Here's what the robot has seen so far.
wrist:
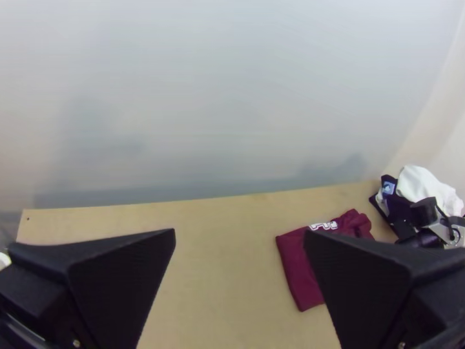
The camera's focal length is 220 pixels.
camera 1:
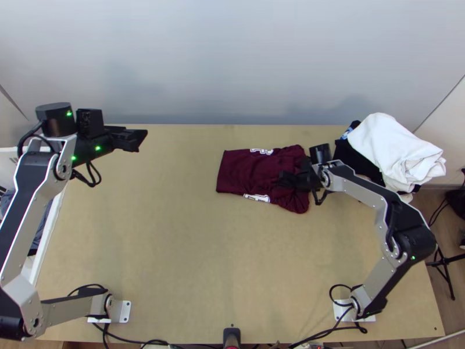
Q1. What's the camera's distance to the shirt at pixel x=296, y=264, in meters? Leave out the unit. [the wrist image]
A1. 0.419

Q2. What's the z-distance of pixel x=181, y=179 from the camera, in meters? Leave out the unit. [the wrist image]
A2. 0.620

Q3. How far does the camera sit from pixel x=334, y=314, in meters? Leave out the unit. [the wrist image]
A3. 0.070

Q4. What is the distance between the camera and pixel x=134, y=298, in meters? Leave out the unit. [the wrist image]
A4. 0.066

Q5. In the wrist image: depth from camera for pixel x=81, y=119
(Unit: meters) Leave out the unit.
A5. 0.400

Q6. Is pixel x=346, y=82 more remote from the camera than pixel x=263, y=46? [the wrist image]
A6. yes

